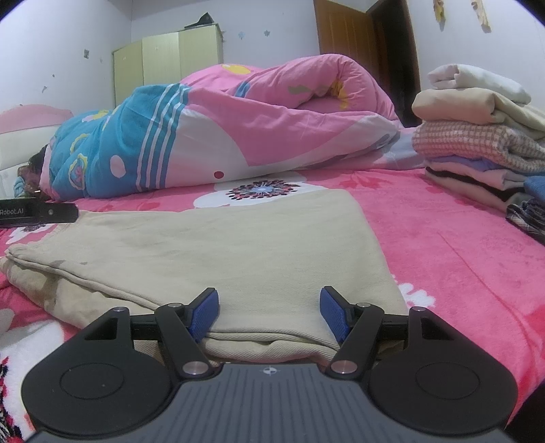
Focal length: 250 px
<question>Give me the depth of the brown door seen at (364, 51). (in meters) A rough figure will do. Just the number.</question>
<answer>2.09</answer>
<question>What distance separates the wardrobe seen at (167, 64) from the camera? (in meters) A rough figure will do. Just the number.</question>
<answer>1.83</answer>
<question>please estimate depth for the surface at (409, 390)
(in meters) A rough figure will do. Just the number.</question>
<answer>0.04</answer>
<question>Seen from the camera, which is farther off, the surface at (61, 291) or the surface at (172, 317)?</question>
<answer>surface at (61, 291)</answer>
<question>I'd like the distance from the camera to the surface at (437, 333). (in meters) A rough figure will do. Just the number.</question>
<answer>0.07</answer>
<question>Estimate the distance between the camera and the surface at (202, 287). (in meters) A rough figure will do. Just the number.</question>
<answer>0.16</answer>
